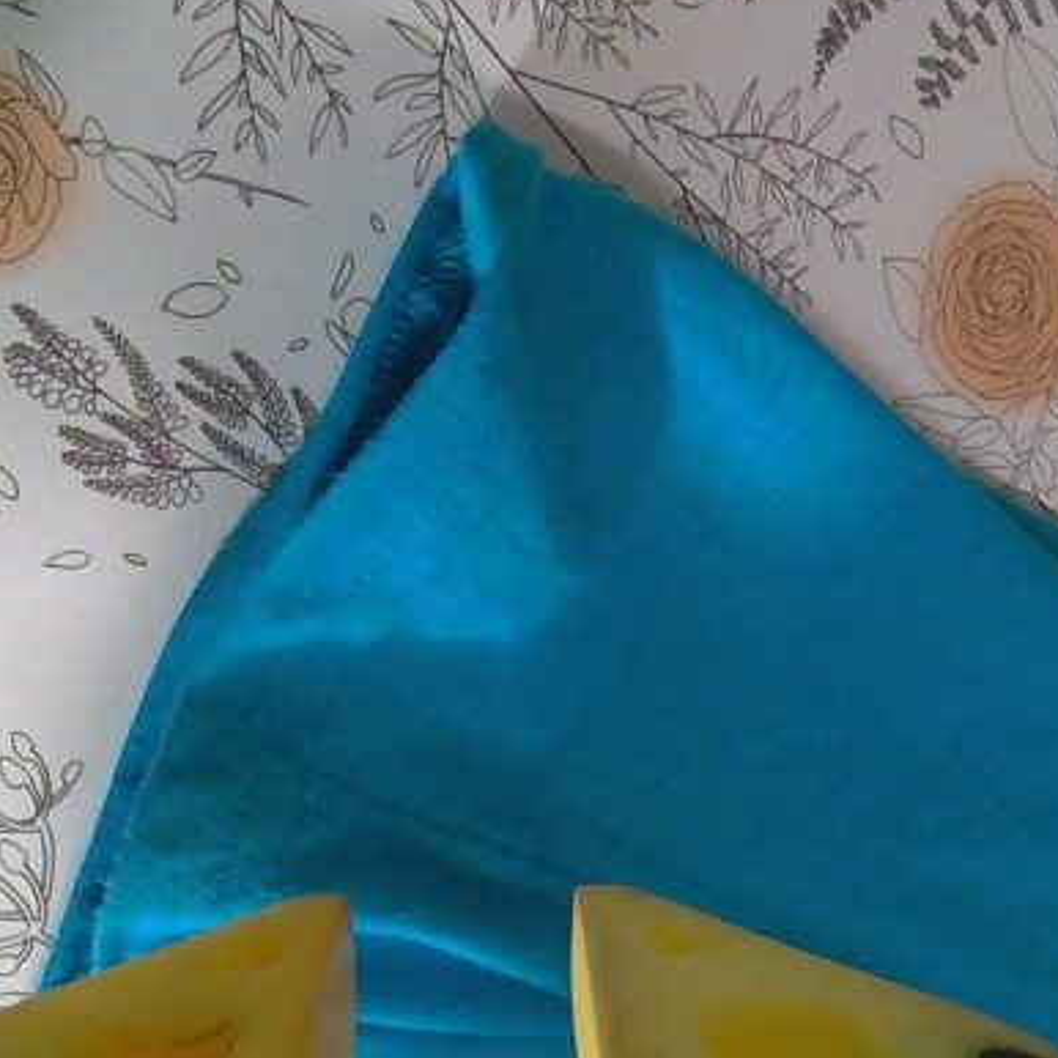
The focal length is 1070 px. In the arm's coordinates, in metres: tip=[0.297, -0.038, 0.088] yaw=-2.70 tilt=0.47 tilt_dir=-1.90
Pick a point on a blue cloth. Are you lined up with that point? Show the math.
Blue cloth: at (604, 596)
Spot straight below the gripper: (320, 756)
Offset right in the picture: about 0.044 m
Offset up in the picture: about 0.019 m
Picture right, in the arm's axes = (cos(yaw), sin(yaw)) = (cos(-2.70), sin(-2.70)) = (-0.904, -0.427)
Picture up, in the arm's axes = (-sin(yaw), cos(yaw)) = (0.427, -0.904)
Move = offset right * picture right + offset up * picture up = 0.044 * (-0.904, -0.427) + 0.019 * (0.427, -0.904) = (-0.032, -0.036) m
New position = tip + move = (0.297, -0.038) + (-0.032, -0.036) = (0.265, -0.074) m
Length of the move = sqrt((-0.032)^2 + (-0.036)^2) = 0.048 m
Lined up (within 0.02 m)? 0.048 >= 0.02, so no
